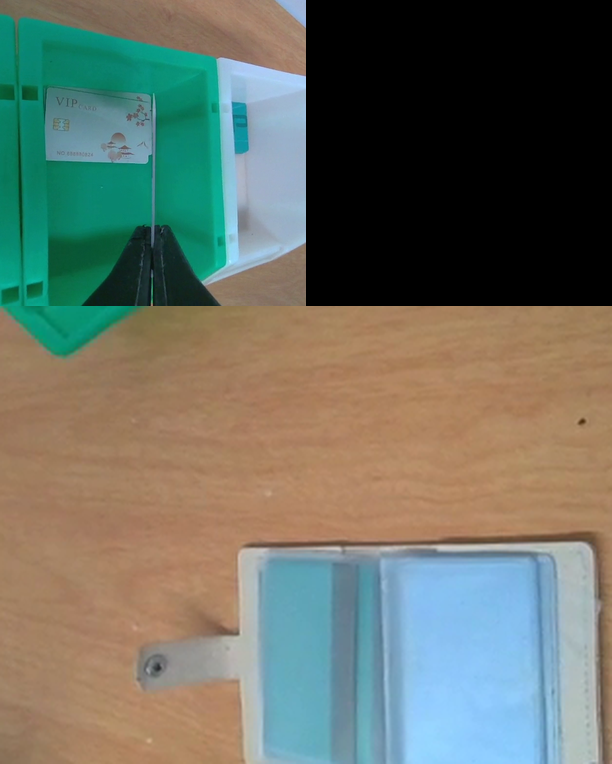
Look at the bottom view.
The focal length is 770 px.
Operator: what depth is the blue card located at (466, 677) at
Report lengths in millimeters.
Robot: 294 mm
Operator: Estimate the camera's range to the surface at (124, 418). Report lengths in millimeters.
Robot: 409 mm
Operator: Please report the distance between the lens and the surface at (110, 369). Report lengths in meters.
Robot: 0.414 m
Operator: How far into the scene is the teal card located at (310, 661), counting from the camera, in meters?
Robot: 0.335 m
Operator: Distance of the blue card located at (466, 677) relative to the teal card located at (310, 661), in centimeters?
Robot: 7.1 cm
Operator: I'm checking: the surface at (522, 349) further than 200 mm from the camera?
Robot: Yes
